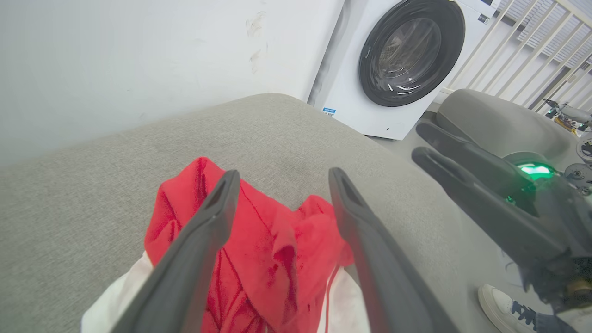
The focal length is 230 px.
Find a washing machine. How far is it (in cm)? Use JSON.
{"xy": [401, 40], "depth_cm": 104.3}
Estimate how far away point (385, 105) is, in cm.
116.8
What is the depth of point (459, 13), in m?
0.899
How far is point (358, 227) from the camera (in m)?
0.073
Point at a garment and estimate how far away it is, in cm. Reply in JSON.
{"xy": [280, 255], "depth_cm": 16.9}
